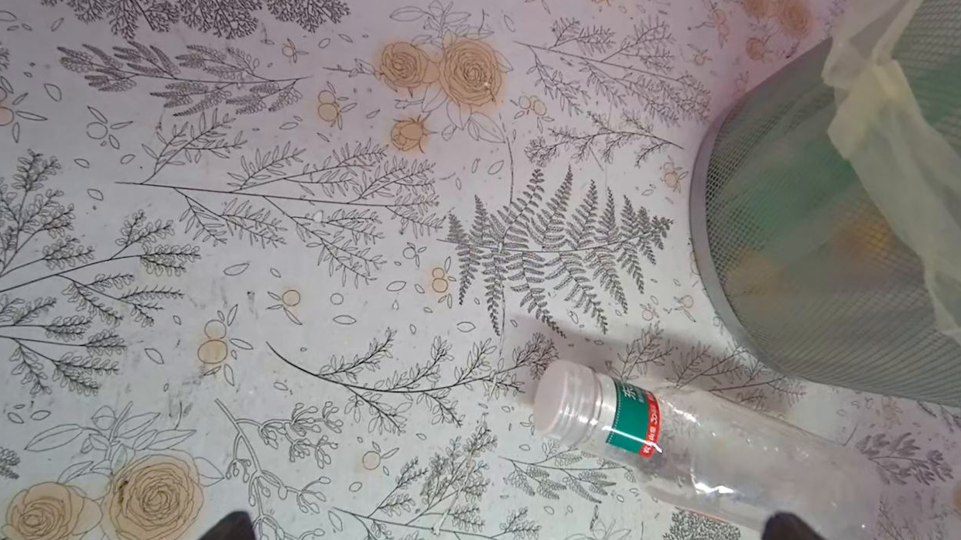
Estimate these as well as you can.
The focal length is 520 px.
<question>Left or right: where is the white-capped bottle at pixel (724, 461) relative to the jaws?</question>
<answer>Right.</answer>
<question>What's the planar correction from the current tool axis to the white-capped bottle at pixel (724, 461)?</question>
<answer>10.7 centimetres to the right, then 13.0 centimetres down.</answer>
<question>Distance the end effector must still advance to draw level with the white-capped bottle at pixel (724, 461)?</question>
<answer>12.9 centimetres.</answer>
